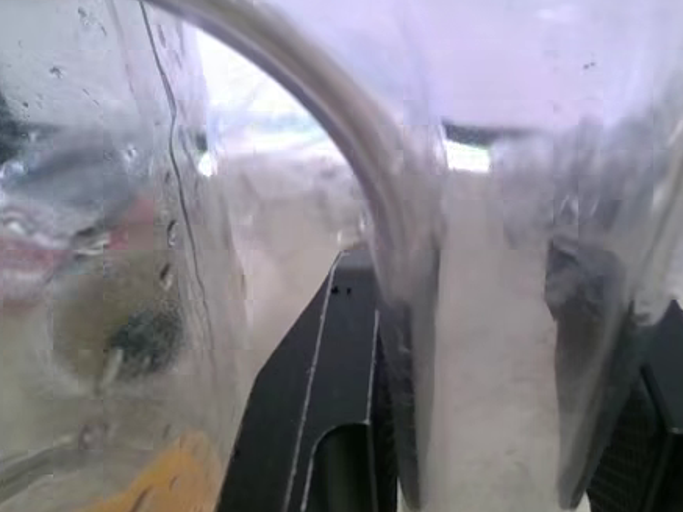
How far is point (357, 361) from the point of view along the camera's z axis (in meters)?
0.067

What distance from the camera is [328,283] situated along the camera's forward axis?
75mm

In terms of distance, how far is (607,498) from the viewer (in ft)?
0.221

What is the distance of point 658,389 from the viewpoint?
61mm
